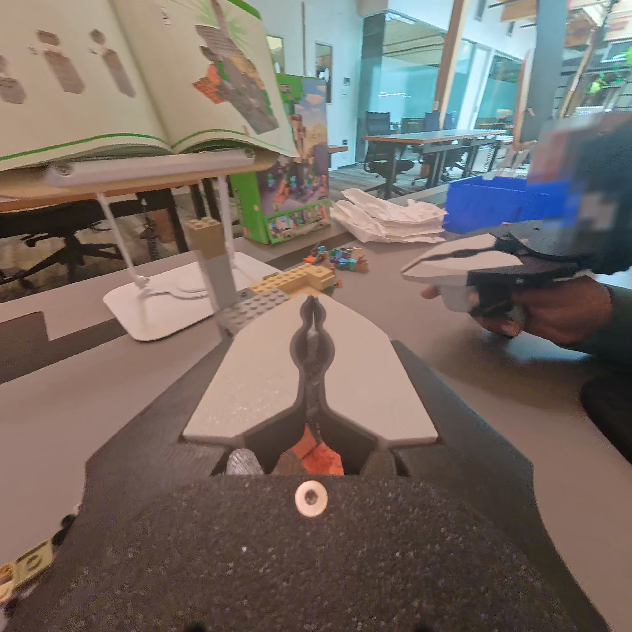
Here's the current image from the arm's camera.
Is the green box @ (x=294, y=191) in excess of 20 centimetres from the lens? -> yes
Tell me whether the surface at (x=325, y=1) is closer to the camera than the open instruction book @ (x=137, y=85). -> no
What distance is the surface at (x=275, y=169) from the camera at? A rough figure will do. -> 48 centimetres
